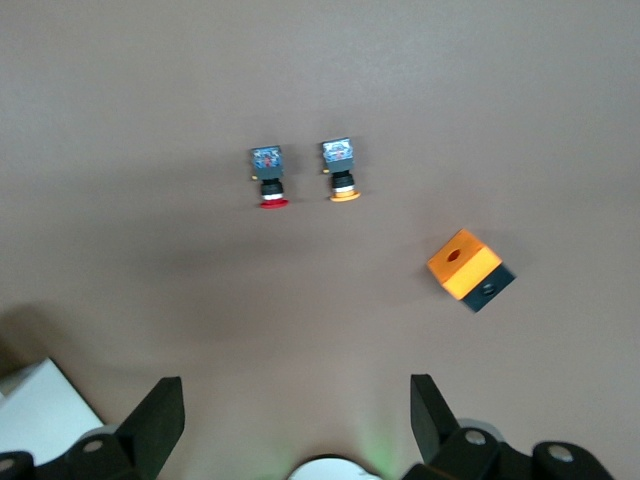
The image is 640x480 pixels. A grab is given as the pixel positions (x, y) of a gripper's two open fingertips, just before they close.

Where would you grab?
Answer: [[317, 172], [360, 164]]

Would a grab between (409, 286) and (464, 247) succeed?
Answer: No

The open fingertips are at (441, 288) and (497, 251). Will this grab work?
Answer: Yes

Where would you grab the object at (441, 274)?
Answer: [[444, 290], [496, 251]]

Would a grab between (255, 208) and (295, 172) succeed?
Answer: Yes

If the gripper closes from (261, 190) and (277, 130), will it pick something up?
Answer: No

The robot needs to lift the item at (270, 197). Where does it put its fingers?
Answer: [[247, 178], [291, 173]]

